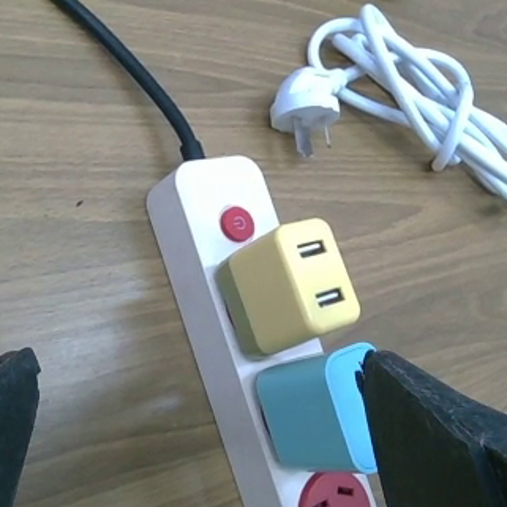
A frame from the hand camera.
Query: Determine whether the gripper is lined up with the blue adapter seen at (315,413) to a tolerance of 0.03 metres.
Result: No
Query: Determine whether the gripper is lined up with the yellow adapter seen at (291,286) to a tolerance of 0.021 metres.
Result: No
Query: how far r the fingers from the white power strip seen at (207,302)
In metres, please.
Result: It measures 0.101 metres.
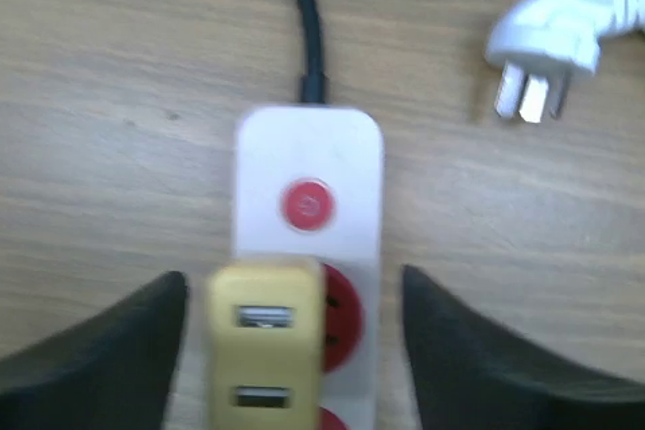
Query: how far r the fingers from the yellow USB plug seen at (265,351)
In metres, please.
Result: It measures 0.033 metres.
